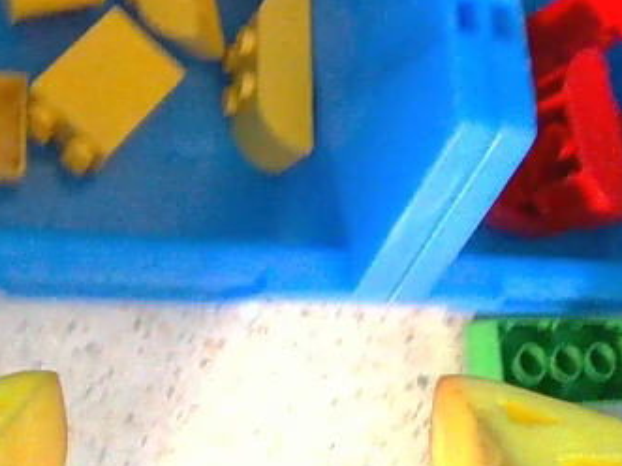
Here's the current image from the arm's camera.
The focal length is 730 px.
Could the gripper sweep through the whole left half of the photo and hit the yellow legos at (109, 83)? Return JSON.
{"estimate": "yes"}
Which side, left or right, should the arm veer to avoid clipping the yellow legos at (109, 83)? Return JSON.
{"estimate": "right"}
If I push the red legos at (575, 119) from its right side, will it move away from the centre or toward the centre of the photo? Return JSON.
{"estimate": "toward the centre"}
